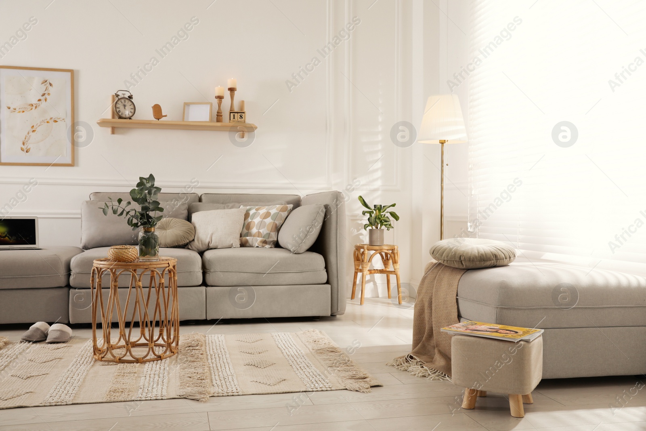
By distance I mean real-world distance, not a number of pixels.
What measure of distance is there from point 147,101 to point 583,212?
3.21 metres

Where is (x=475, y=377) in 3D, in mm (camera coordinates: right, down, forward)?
(547, 581, 1835)

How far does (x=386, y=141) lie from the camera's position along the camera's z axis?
14.7 feet

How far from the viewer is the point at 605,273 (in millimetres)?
2246

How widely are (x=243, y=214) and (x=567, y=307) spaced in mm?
2274

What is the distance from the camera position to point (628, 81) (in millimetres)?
2553

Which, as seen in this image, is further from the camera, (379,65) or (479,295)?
(379,65)

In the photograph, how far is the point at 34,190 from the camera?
3895 mm

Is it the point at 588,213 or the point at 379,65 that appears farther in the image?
the point at 379,65

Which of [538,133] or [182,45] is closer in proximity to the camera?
[538,133]

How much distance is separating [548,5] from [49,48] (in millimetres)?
3547

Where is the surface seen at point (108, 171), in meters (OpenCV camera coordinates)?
(-1.68, -0.35, 4.01)

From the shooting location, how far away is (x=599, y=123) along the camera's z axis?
272 cm

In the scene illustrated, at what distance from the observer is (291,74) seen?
4309mm

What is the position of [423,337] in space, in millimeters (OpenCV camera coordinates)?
(488, 592, 2480)

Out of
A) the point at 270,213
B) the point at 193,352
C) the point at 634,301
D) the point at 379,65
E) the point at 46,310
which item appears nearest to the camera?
the point at 634,301

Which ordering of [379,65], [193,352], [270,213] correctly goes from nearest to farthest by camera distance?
[193,352], [270,213], [379,65]

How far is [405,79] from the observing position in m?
4.50

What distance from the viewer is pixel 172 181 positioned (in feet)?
13.4

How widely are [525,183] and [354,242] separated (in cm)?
158

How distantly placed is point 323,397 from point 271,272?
1.38m

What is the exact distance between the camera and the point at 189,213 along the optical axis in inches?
152

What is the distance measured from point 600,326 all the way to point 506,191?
1.45 metres
